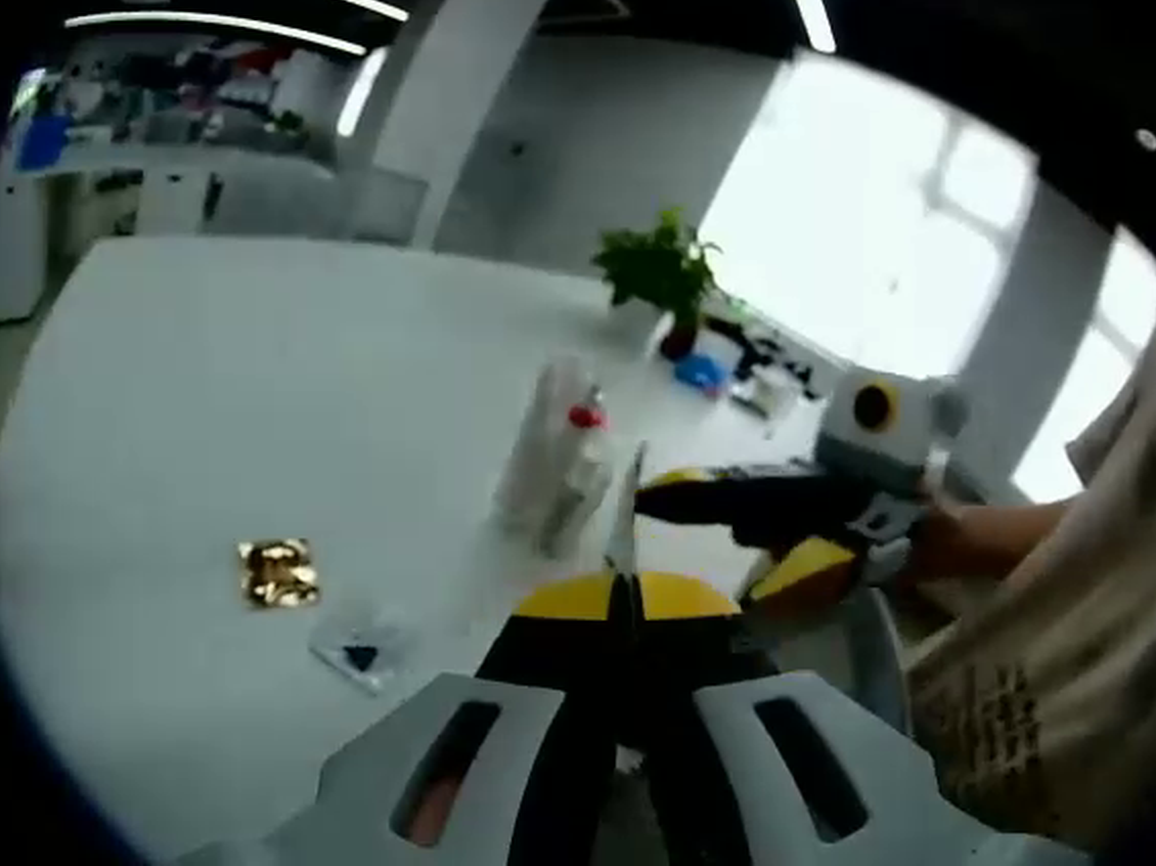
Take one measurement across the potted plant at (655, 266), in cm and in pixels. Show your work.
True size ≈ 31.0 cm
Edges: (618, 229), (699, 311)
Size in pixels = sqrt((699 - 618)^2 + (311 - 229)^2) = 115 px
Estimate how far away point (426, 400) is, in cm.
53.5
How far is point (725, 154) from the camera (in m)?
2.27
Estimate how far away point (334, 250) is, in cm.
87.3
